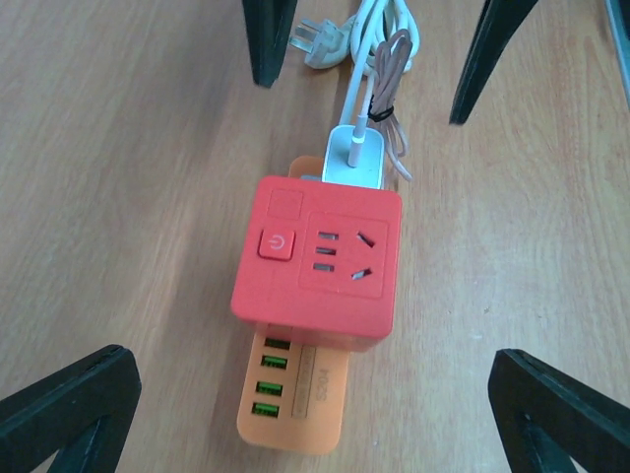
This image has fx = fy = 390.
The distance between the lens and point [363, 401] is 20.8cm.
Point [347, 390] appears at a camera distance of 21.0cm.
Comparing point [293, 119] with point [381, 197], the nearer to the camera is point [381, 197].
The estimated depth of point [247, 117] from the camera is 28.6cm.
